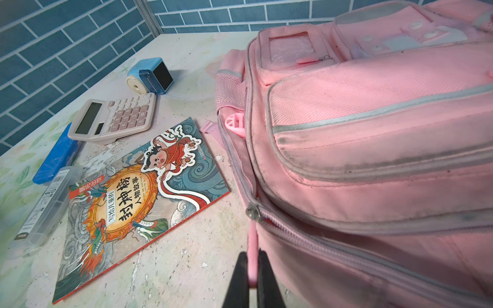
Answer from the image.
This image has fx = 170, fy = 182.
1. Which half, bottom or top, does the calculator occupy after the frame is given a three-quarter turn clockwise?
bottom
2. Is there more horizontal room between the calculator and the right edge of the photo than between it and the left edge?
yes
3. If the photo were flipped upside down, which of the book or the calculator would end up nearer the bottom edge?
the calculator
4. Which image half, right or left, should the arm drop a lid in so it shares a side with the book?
left
